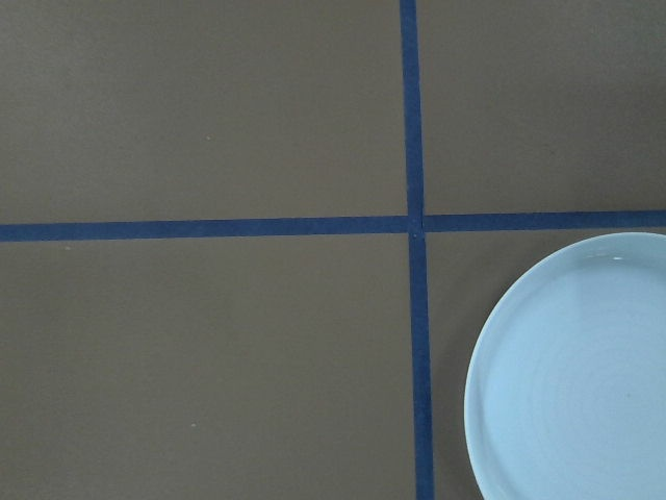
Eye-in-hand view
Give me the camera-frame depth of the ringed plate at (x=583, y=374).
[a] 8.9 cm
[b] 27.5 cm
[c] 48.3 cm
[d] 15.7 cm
b

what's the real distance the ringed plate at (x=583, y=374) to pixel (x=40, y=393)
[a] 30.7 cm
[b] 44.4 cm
a

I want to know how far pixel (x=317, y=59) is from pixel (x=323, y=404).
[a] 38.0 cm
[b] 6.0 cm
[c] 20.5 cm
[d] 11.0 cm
c

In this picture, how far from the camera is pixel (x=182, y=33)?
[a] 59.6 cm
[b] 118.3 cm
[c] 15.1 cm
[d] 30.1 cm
d

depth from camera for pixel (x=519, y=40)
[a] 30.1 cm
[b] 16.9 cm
a

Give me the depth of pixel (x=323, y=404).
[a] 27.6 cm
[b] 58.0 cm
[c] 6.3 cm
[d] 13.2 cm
a

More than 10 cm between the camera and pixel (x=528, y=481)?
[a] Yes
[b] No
a

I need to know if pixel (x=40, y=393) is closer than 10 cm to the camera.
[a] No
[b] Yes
a

